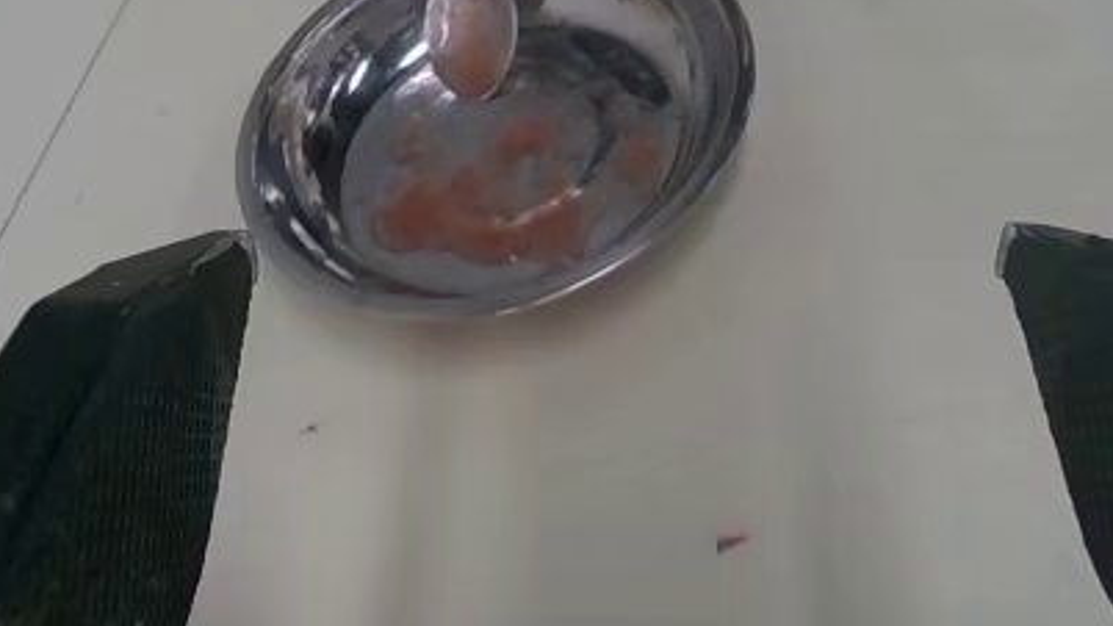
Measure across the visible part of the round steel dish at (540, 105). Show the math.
True size ≈ 13.8 cm
Opposite edges: (244, 205), (749, 36)
Size in pixels = √((749 - 244)² + (205 - 36)²) = 533 px
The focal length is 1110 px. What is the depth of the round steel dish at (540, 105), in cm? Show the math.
Distance from the camera = focal length · true size / size in pixels = 1110 · 13.8 / 533 = 28.7 cm
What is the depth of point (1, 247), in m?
0.343
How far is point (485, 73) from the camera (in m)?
0.320
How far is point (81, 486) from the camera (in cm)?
6.6
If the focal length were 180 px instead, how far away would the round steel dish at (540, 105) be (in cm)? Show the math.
Distance from the camera = focal length · true size / size in pixels = 180 · 13.8 / 533 = 4.7 cm
